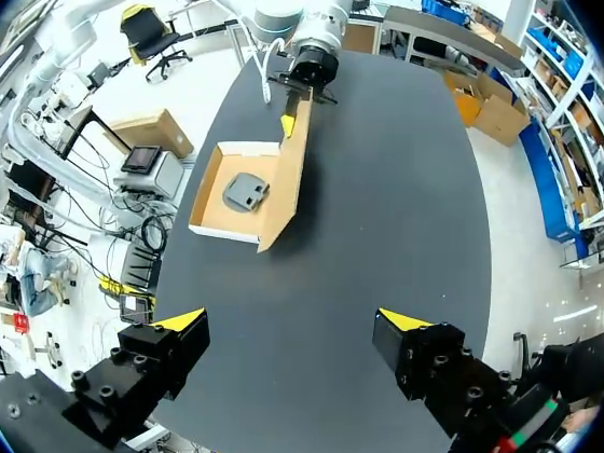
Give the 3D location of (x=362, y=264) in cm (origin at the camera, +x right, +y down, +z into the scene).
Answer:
(10.7, 6.6, 38.6)

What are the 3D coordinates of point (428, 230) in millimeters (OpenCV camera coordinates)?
(250, 5, 399)

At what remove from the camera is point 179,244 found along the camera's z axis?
42.1 centimetres

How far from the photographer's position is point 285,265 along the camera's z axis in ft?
1.293

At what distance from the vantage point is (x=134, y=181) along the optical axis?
104.7 centimetres

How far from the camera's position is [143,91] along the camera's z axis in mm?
1926

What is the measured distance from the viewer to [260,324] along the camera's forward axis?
36.2 cm

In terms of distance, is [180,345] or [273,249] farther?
[273,249]

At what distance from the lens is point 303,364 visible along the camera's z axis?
0.335 meters

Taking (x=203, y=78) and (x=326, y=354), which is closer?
(x=326, y=354)

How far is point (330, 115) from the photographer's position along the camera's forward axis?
0.507 meters

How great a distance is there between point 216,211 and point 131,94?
3.093 m

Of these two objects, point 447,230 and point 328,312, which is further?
point 447,230

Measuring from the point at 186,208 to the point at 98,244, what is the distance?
1.038 meters

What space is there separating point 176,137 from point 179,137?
0.111 ft

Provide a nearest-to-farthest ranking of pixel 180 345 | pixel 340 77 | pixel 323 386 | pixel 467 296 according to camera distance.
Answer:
pixel 180 345, pixel 323 386, pixel 467 296, pixel 340 77

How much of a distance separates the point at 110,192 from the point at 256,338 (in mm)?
1084

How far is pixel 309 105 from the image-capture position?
1.153ft

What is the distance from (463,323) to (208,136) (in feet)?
2.342

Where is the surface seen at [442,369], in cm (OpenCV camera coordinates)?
(4.8, 4.7, 5.4)

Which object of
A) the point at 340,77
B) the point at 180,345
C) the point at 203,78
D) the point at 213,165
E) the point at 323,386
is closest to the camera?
the point at 180,345

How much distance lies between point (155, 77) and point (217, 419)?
3369 mm

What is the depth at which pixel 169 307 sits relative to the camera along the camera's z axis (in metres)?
0.378
